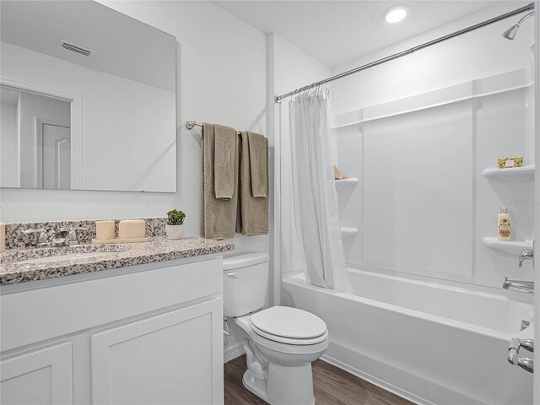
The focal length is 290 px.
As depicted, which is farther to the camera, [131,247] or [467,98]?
[467,98]

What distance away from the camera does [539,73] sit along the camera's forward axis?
0.50m

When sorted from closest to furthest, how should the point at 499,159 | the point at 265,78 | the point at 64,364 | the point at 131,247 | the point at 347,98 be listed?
1. the point at 64,364
2. the point at 131,247
3. the point at 499,159
4. the point at 265,78
5. the point at 347,98

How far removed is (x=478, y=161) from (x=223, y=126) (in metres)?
1.82

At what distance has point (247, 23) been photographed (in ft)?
7.47

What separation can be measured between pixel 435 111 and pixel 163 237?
2.21 metres

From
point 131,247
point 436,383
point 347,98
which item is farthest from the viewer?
point 347,98

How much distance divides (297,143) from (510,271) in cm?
170

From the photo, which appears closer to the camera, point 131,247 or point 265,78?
point 131,247

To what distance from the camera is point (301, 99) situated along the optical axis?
7.29 ft

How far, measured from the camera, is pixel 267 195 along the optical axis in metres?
2.29

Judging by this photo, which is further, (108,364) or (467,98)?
(467,98)

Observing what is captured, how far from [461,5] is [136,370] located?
115 inches

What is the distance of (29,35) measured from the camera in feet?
4.41

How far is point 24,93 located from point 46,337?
1101 mm

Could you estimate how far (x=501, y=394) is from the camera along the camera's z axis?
4.53 ft

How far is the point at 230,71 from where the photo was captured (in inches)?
85.4

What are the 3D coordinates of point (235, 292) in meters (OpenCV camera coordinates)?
(-0.22, 0.57, 1.85)

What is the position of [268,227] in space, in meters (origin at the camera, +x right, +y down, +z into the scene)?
(-0.01, 0.20, 2.39)

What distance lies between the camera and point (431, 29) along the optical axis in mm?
2365

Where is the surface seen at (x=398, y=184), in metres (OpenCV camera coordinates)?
(1.10, -0.16, 2.49)

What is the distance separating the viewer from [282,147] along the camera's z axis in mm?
2514

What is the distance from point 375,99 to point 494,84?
0.91 m
